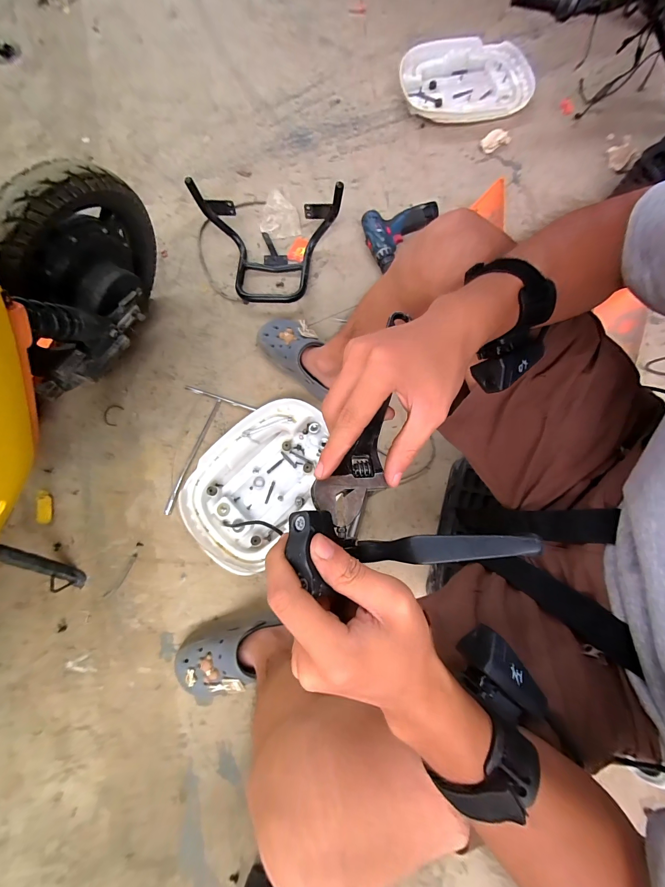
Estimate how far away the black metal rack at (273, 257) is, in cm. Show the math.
Edges: (185, 185), (343, 185)
Actual span ~ 36.7 cm
Span in pixels = 343 - 185 = 158 px
Focal length ~ 320 px
Depth = focal length * actual span / span in pixels = 320 * 36.7 / 158 = 74.3 cm
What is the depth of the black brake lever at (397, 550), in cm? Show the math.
Edges: (289, 519), (541, 551)
Actual span ~ 16.8 cm
Span in pixels = sqrt((541 - 289)**2 + (551 - 519)**2) = 254 px
Depth = focal length * actual span / span in pixels = 320 * 16.8 / 254 = 21.2 cm
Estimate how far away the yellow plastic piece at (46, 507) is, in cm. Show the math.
Edges: (45, 490), (44, 525)
Actual span ~ 7.5 cm
Span in pixels = sqrt((45 - 44)**2 + (525 - 490)**2) = 35 px
Depth = focal length * actual span / span in pixels = 320 * 7.5 / 35 = 68.6 cm
